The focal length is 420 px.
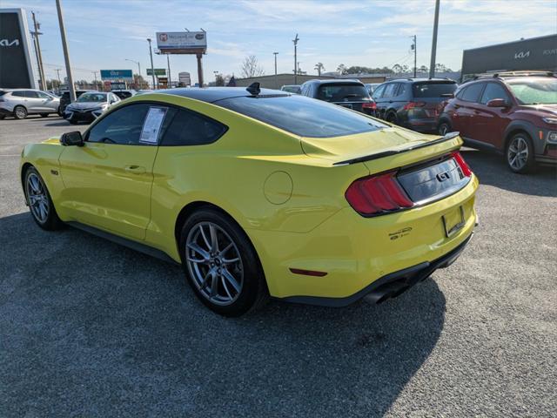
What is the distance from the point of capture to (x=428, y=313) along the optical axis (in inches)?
114

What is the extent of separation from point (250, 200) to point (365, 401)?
49.3 inches

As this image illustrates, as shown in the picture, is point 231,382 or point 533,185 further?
point 533,185

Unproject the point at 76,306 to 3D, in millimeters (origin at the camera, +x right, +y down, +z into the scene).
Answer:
(-1497, 718, 3098)

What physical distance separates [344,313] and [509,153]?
598cm

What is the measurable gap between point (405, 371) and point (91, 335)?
1.97 metres

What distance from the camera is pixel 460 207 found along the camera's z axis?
9.12ft

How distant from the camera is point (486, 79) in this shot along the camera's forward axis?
8.24 meters

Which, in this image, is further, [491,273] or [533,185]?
[533,185]

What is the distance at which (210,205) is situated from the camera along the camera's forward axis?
2775 mm

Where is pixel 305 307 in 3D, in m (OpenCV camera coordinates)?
(0.19, 0.72, 3.03)

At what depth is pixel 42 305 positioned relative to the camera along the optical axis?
3123mm

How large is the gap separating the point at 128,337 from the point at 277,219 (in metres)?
1.27

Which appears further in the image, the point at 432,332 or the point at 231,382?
the point at 432,332

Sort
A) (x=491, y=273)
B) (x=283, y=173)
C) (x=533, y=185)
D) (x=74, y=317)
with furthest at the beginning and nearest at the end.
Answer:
(x=533, y=185) → (x=491, y=273) → (x=74, y=317) → (x=283, y=173)

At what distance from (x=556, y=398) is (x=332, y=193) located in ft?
5.03

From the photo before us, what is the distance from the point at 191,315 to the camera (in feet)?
9.69

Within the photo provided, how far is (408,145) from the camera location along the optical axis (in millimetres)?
2684

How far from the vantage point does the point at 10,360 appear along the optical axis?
2.48m

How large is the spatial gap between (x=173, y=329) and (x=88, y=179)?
1809 mm

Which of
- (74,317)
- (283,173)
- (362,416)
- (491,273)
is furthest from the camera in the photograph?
(491,273)

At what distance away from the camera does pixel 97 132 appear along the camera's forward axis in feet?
12.8

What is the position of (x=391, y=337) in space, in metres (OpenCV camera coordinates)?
(0.71, 0.81, 2.65)
